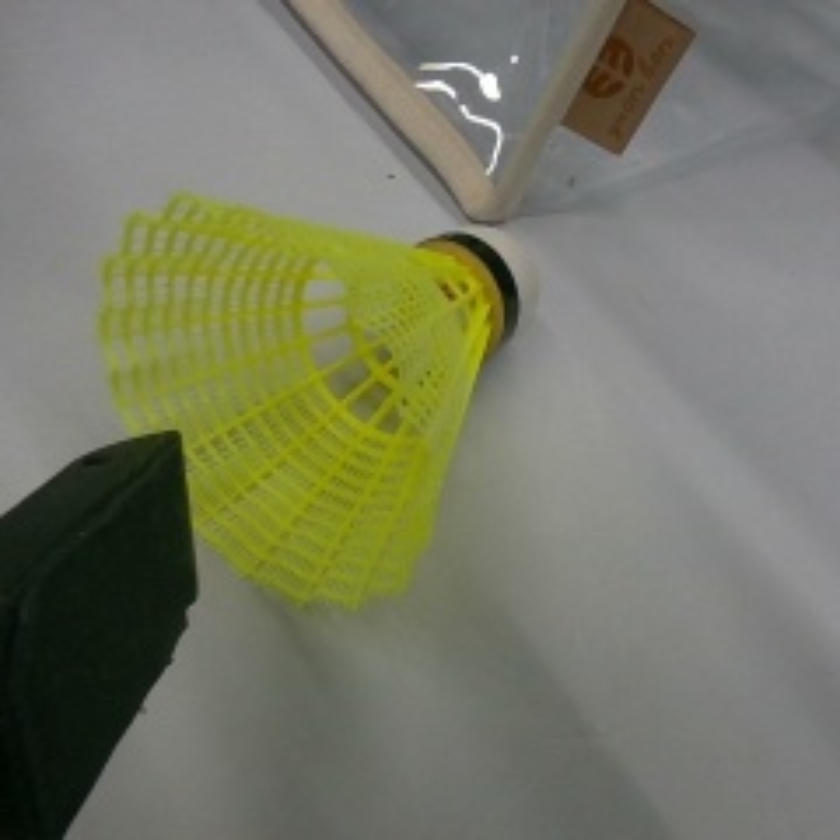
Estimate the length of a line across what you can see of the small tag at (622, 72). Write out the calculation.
Actual span ≈ 1.7 cm
Opposite edges: (595, 56), (658, 94)
Span in pixels = √((658 − 595)² + (94 − 56)²) = 74 px
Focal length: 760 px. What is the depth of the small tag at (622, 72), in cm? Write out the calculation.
Depth = focal length × actual span / span in pixels = 760 × 1.7 / 74 = 17.5 cm
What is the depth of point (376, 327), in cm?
15.5
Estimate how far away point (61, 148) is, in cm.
17.7
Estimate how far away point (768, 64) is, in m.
0.262
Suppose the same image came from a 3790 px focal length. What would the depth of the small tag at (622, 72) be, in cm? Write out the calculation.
Depth = focal length × actual span / span in pixels = 3790 × 1.7 / 74 = 87.1 cm
